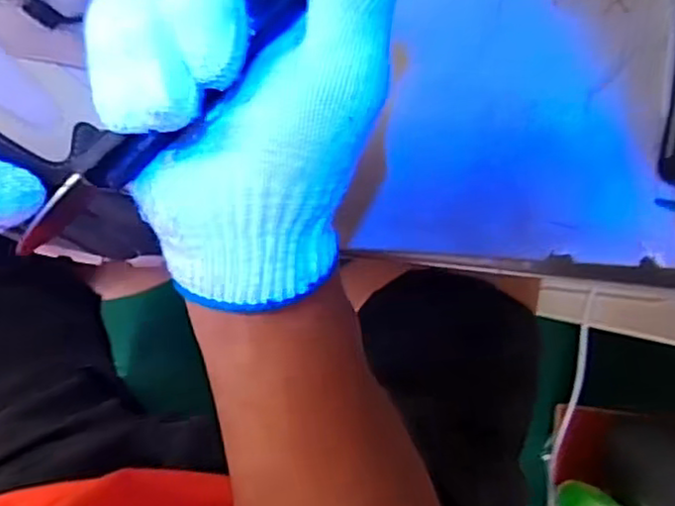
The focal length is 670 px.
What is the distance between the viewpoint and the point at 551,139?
38.8 centimetres

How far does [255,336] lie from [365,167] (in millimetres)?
139

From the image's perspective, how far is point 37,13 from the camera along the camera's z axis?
25.2 cm

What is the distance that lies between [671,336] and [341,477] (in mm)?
499

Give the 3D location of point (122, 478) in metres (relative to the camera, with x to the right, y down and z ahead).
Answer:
(-0.128, 0.134, 0.425)

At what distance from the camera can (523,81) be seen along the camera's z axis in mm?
392

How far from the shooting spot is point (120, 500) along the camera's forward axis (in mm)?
405

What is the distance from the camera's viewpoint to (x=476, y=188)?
1.301 feet

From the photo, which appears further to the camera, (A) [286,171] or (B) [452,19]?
(B) [452,19]

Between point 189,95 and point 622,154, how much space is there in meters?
0.280

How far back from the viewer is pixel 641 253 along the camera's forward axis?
39.2cm

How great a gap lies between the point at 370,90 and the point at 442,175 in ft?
0.605

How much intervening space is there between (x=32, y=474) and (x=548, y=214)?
40.0 cm

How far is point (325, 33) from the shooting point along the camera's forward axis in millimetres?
215

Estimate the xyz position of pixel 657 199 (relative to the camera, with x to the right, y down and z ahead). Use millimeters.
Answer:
(191, -32, 388)

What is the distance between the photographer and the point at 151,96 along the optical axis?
0.212 m

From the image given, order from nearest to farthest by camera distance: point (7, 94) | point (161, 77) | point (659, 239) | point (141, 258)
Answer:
point (161, 77), point (7, 94), point (141, 258), point (659, 239)

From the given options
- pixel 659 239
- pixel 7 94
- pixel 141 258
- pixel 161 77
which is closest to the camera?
pixel 161 77

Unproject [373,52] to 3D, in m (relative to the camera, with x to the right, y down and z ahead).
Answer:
(0.012, -0.067, 0.219)

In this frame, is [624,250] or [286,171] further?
[624,250]

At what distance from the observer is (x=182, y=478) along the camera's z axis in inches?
17.09

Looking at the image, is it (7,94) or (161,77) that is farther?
(7,94)

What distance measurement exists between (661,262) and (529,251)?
8.0 cm
